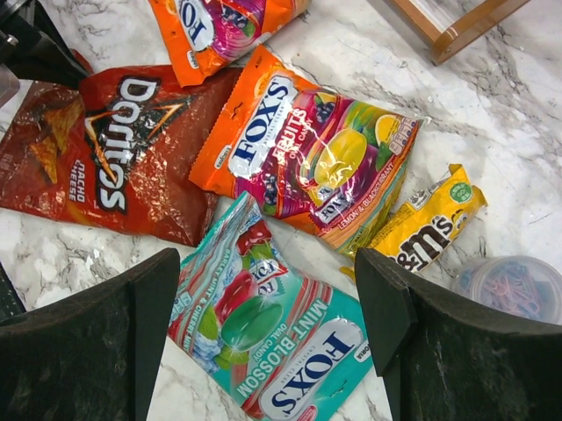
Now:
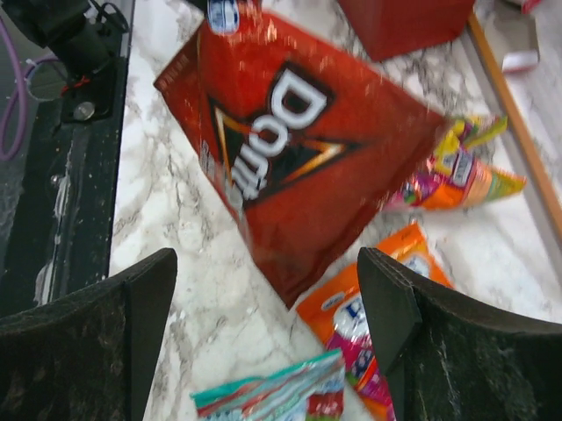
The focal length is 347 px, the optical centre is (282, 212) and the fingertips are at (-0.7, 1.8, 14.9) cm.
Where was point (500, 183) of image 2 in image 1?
out of view
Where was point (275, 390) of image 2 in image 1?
[209, 258]
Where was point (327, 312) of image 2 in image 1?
[221, 167]
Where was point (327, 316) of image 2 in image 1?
[222, 170]
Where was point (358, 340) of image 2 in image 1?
[258, 173]
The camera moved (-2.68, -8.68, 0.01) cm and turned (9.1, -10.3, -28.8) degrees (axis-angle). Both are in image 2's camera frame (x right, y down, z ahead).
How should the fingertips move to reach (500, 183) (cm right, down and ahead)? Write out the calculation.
In image 1: out of view, so can't triangulate
Depth ~ 29.4 cm
Right of the camera ~ 18.7 cm
Down from the camera ~ -2.4 cm
From the fingertips = (right, down, depth) - fingertips = (18.7, -2.4, 29.4) - (-0.7, 1.8, 14.9) = (19.4, -4.2, 14.5) cm
Between the fingers? no
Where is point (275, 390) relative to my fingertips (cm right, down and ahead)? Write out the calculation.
In image 1: (209, 258)
Lens distortion: small
Without the rotation = (209, 258) rotated by (-9.1, 10.3, 28.8) degrees = (242, 285)
Shift in y = 285 - 390 = -105 px
Pixels from centre = 285 - 212 = 73 px
Depth = (focal length * move down - pixels from centre * move ahead) / shift = (347 * (-8.68) - 73 * 0.01) / (-105) = (-3011.96 - 0.73) / (-105) = -3012.69 / (-105) = 28.7 cm
Right of the camera ~ -0.6 cm
Down from the camera ~ 14.9 cm
From the fingertips = (right, down, depth) - fingertips = (-0.6, 14.9, 28.7) - (-0.7, 1.8, 14.9) = (0.1, 13.1, 13.8) cm
Between the fingers? no
